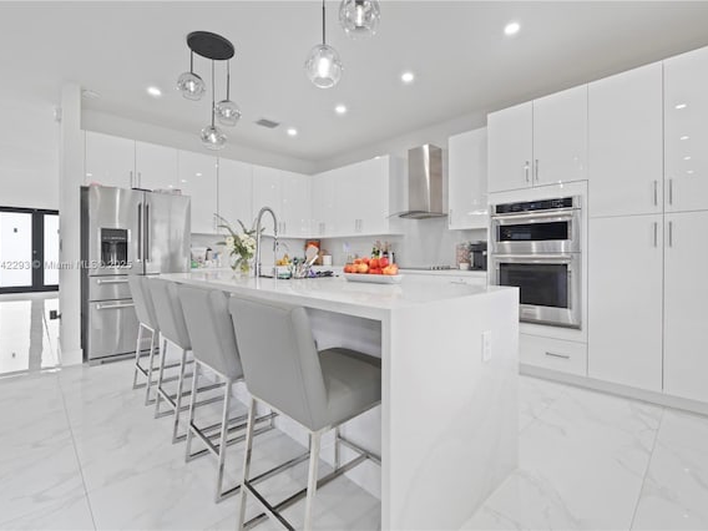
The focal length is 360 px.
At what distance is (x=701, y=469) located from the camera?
171 centimetres

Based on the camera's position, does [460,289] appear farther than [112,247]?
No

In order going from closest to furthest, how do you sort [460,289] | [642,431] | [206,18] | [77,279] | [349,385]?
1. [349,385]
2. [460,289]
3. [642,431]
4. [206,18]
5. [77,279]

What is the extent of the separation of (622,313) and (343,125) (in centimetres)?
368

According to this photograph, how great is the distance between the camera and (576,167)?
2.81 meters

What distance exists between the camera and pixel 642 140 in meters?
2.49

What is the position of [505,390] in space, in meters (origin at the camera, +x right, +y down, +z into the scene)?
(0.69, 0.57, 1.60)

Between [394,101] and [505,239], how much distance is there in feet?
6.36

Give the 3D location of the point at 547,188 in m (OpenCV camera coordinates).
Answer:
(1.66, -0.65, 2.98)

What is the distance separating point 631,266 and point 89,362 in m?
4.92

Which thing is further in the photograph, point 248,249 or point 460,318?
point 248,249

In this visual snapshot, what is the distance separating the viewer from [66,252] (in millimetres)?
3723

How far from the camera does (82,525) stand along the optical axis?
1479 mm

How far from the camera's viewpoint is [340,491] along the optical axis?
163 centimetres

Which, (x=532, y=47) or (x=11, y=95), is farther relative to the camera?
(x=11, y=95)

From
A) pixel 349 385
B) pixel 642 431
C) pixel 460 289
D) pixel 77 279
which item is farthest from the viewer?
pixel 77 279

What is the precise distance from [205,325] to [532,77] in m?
3.53

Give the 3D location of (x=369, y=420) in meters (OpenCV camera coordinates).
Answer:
(0.08, 0.71, 1.64)

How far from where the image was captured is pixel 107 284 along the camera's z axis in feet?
12.6

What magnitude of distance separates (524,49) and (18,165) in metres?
8.66

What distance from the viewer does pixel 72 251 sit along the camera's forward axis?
3.72 meters

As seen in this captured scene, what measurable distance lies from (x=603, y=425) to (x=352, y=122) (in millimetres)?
4018

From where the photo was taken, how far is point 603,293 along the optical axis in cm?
268
